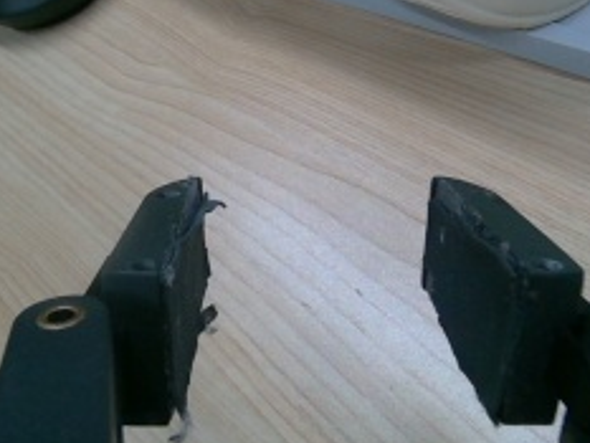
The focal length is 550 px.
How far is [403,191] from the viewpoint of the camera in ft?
0.635

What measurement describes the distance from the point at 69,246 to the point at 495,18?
181mm

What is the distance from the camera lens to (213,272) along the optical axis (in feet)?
0.636

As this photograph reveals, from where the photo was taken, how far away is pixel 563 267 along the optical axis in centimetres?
7.4

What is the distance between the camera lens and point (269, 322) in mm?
180

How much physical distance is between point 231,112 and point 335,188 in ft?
0.204

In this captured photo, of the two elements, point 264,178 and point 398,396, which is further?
point 264,178

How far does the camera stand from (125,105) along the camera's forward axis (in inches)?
9.83

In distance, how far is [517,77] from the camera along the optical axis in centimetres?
20.8

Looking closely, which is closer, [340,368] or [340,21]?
[340,368]

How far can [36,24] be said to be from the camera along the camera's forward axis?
29.5cm

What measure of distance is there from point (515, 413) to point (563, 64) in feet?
0.529

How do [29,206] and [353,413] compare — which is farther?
[29,206]

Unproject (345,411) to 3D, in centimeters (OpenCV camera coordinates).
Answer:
(1.4, 5.4, 16.1)

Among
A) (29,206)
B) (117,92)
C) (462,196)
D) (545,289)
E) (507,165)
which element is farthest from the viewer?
(117,92)

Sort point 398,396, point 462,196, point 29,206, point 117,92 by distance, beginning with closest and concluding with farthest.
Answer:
point 462,196 → point 398,396 → point 29,206 → point 117,92

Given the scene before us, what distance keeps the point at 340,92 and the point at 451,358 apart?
0.114m

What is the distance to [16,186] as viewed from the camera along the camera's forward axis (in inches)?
9.40

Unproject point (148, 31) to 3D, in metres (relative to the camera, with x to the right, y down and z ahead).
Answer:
(-0.076, -0.098, 0.275)

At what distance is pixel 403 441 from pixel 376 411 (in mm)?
11

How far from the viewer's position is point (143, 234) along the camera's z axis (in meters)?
0.083

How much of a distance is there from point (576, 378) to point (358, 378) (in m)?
0.097

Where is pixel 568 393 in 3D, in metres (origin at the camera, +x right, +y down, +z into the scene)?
(0.036, 0.023, 0.075)
